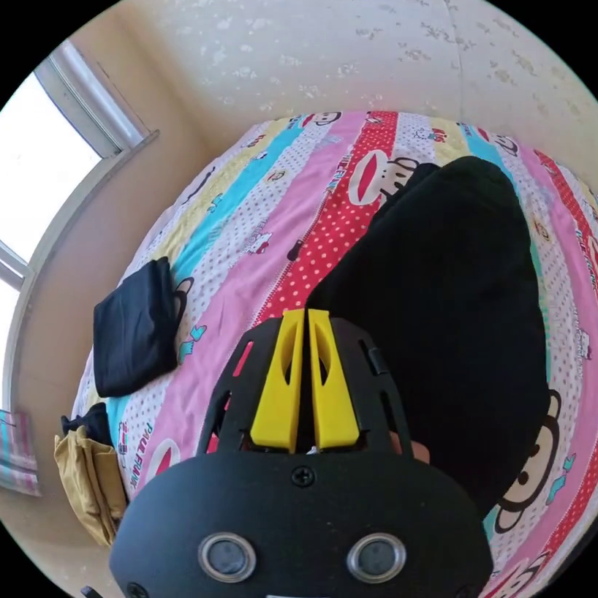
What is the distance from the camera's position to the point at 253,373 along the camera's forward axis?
77mm

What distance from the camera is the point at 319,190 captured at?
0.364 meters

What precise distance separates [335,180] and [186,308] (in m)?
0.369

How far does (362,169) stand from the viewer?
0.358m

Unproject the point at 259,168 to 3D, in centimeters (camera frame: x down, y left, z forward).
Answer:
(-35.5, 10.6, 48.8)

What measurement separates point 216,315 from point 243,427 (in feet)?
0.851

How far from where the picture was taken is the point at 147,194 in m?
0.734

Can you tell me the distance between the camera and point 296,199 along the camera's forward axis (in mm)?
370

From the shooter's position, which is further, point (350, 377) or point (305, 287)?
point (305, 287)

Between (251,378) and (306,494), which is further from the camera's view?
(251,378)

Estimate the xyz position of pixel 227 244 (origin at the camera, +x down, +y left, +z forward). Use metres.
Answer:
(-0.105, 0.136, 0.370)

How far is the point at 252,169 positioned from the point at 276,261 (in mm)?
371

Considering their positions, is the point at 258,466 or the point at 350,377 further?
the point at 350,377

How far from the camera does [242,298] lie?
0.955 ft

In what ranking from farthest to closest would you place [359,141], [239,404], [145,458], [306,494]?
[359,141]
[145,458]
[239,404]
[306,494]

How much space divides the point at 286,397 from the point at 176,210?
0.647 metres

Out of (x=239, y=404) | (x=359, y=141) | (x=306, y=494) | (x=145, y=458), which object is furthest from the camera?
(x=359, y=141)

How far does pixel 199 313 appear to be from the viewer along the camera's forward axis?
307mm

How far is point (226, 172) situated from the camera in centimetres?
53.5

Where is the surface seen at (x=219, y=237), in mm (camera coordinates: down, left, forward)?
(-127, 162, 391)

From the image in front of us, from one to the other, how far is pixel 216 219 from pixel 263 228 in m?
0.151

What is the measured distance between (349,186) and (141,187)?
0.944 meters

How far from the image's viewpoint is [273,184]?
1.389ft
